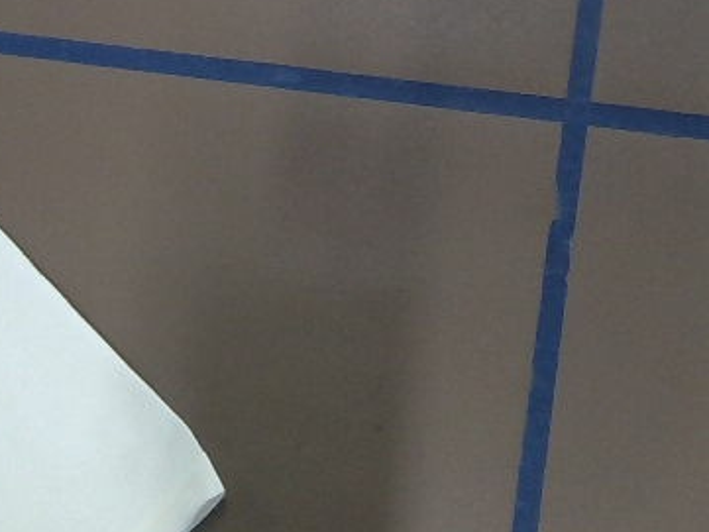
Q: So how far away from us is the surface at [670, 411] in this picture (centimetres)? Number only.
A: 35.9
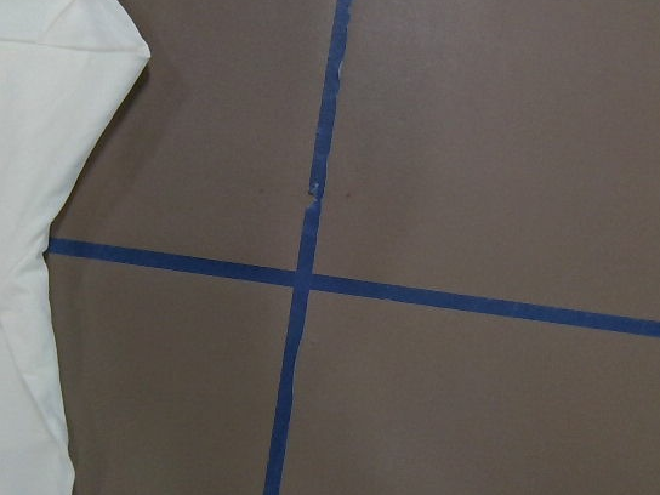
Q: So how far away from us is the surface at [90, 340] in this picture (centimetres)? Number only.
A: 34.4
